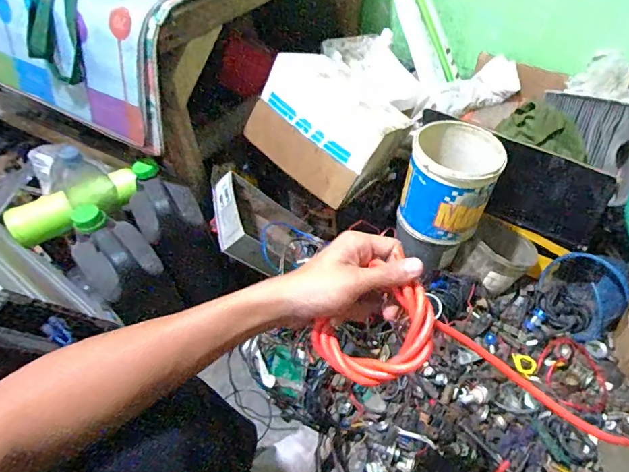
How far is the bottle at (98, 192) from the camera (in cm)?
89.9
